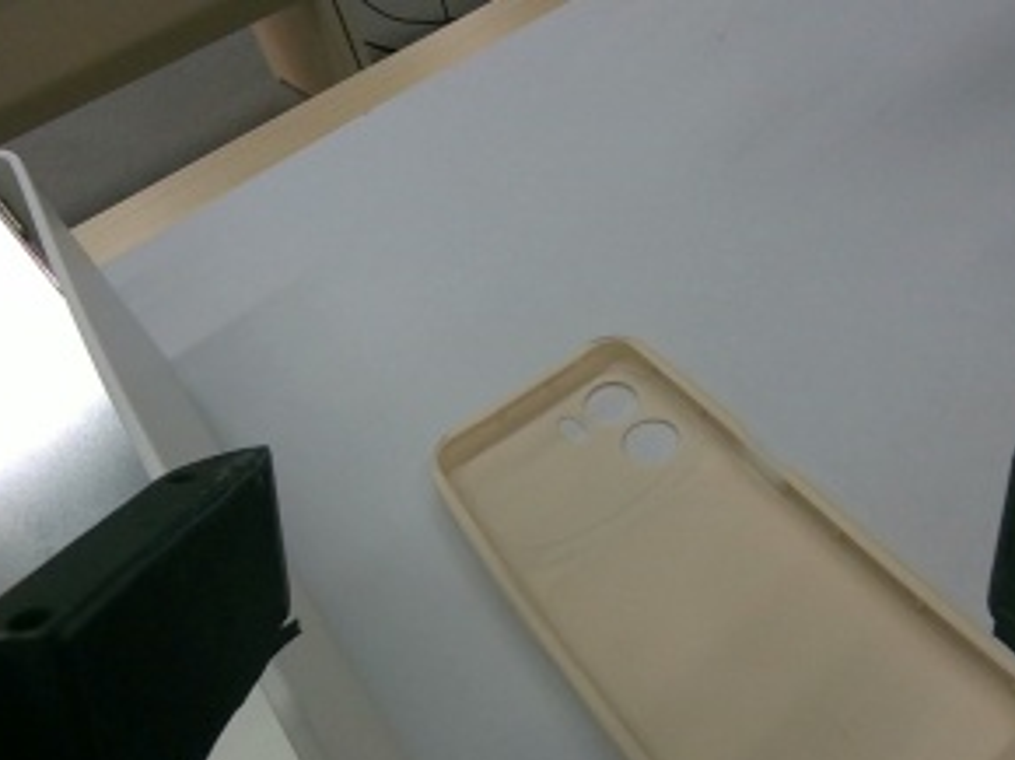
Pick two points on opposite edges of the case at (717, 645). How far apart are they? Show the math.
Physical size ≈ 8.1 cm
Edges: (627, 755), (828, 513)
Size in the image = √((828 - 627)² + (755 - 513)²) = 315 px
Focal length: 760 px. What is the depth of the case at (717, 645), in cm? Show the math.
Distance = focal length × physical size / size in the image = 760 × 8.1 / 315 = 19.5 cm
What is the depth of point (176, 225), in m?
0.37
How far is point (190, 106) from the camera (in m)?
2.08
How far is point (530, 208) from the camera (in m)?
0.33
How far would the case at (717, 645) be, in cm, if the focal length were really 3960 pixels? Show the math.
Distance = focal length × physical size / size in the image = 3960 × 8.1 / 315 = 101.8 cm
